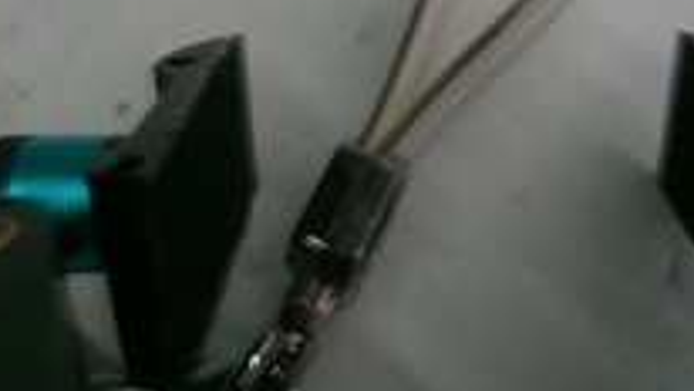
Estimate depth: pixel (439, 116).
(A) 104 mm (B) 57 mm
(A)

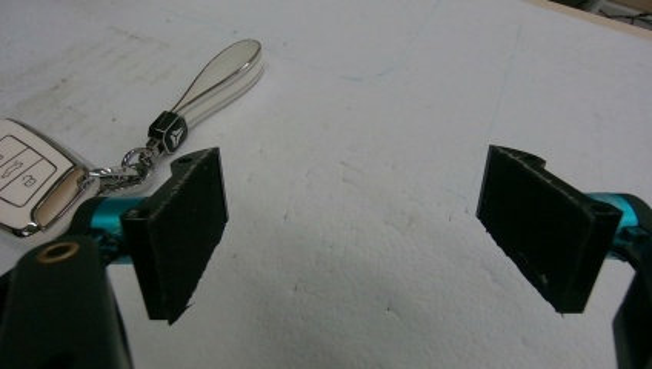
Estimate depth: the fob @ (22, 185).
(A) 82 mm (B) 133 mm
(B)

